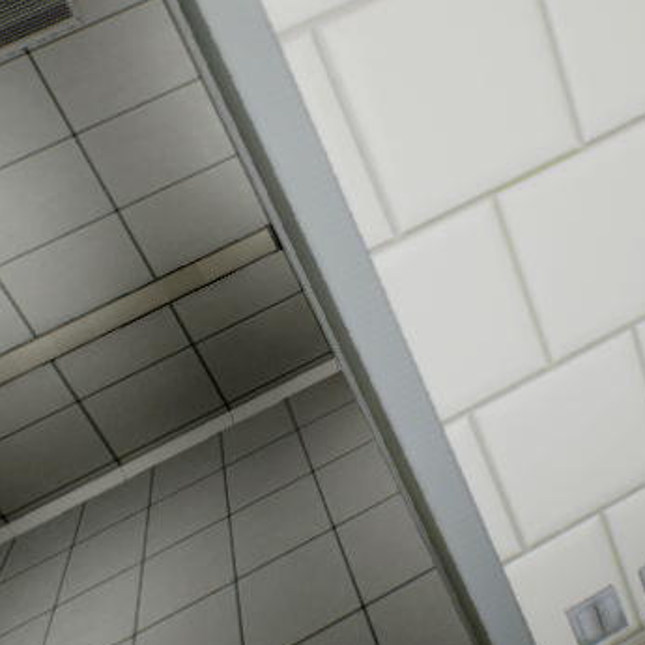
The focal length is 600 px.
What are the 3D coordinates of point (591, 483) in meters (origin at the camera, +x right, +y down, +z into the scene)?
(0.38, 0.23, 0.86)

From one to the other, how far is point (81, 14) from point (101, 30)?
130 millimetres

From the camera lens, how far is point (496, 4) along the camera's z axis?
64 cm

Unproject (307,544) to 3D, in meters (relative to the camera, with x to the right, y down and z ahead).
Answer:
(-0.07, 1.01, 2.79)

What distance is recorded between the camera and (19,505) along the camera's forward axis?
4.05m

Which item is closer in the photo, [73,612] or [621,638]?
[621,638]

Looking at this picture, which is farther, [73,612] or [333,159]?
[73,612]

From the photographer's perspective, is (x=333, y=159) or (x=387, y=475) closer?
(x=333, y=159)

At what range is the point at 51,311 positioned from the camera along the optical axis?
3.73 metres

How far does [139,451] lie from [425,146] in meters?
3.85

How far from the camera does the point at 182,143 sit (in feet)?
11.8

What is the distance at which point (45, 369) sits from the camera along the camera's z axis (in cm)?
382

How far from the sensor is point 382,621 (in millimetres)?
2252

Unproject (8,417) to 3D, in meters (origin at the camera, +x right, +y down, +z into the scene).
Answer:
(-2.00, 0.60, 3.86)

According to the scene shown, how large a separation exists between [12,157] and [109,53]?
82cm

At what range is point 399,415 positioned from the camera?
75cm

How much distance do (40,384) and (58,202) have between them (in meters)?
1.16

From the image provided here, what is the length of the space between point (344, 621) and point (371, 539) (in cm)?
40

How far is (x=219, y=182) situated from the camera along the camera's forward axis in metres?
3.71

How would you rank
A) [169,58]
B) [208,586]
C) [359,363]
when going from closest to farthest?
[359,363] < [208,586] < [169,58]

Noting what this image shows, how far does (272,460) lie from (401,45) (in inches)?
124

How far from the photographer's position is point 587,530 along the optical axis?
88 cm

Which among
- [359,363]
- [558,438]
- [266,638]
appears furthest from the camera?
[266,638]
